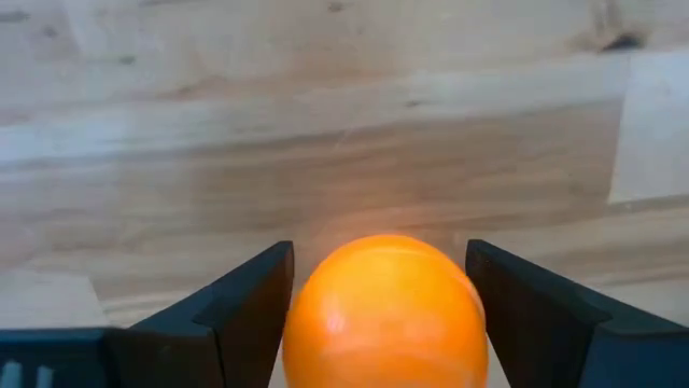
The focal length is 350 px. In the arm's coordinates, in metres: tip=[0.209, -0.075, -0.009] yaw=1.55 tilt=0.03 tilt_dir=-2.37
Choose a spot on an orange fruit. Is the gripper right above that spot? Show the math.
Orange fruit: pixel (384, 314)
Spot straight below the gripper: (384, 255)
Offset right in the picture ≈ -0.003 m
Offset up in the picture ≈ 0.006 m, ignoring height (the point only appears below the landing spot because of the viewpoint)
Picture right, in the arm's axes = (cos(yaw), sin(yaw)) = (cos(1.55), sin(1.55)) = (0.021, 1.000)
Picture up, in the arm's axes = (-sin(yaw), cos(yaw)) = (-1.000, 0.021)
Move = offset right · picture right + offset up · picture up = -0.003 · (0.021, 1.000) + 0.006 · (-1.000, 0.021) = (-0.006, -0.003) m
Goal = tip + move = (0.209, -0.075) + (-0.006, -0.003) = (0.203, -0.078) m
Length of the move = √((-0.006)² + (-0.003)²) = 0.007 m
Lined up (within 0.02 m)? 0.007 < 0.02, so yes
